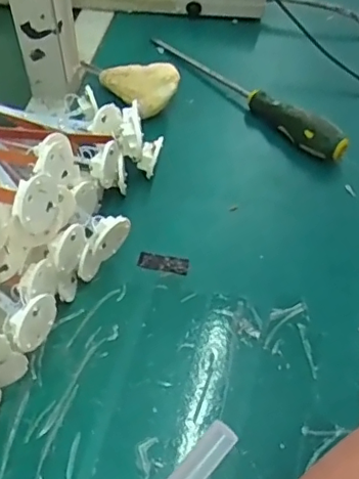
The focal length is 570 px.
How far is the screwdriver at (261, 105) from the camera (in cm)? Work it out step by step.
Edges: (152, 42), (348, 141)
True size across the view ~ 22.4 cm
Size in the image = sqrt((348 - 152)**2 + (141 - 42)**2) = 220 px
Distance = focal length * true size / size in the image = 570 * 22.4 / 220 = 58.0 cm
